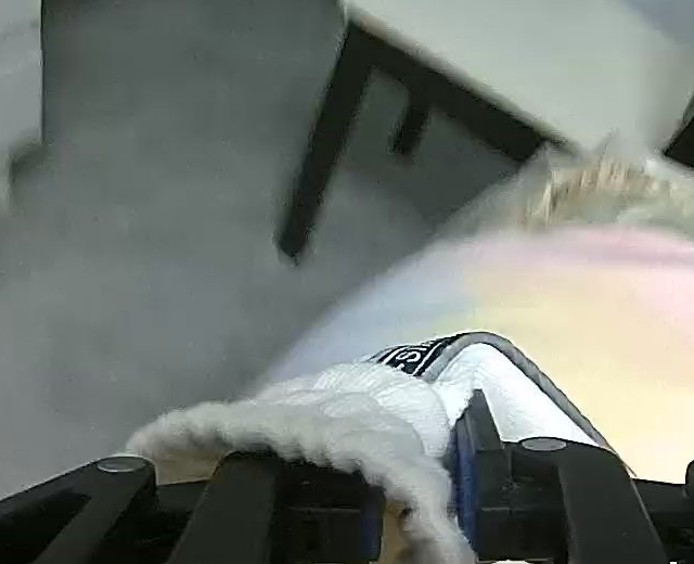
closer to camera: point <90, 158> or point <172, 347>?
(1) point <90, 158>
(2) point <172, 347>
-> 2
closer to camera: point <256, 280> or point <626, 355>?
(1) point <256, 280>
(2) point <626, 355>
-> 2
closer to camera: point <459, 48> or point <305, 276>?
(1) point <459, 48>
(2) point <305, 276>
-> 1
Looking at this photo, what's the depth of point <52, 85>?
(1) 1.314 m
(2) 0.863 m
(3) 2.001 m
-> 1
What's the 3D distance point <90, 158> to point <305, 276>?
(1) 0.206 m
(2) 0.392 m
-> 2
Say how far point <256, 280> is from point <626, 355>.
(1) 1.411 m
(2) 0.904 m
(3) 2.202 m
-> 2
Give the 3D distance separating point <459, 48> and point <172, 347>.
(1) 0.139 m
(2) 1.019 m
(3) 0.524 m
(4) 0.269 m
-> 3
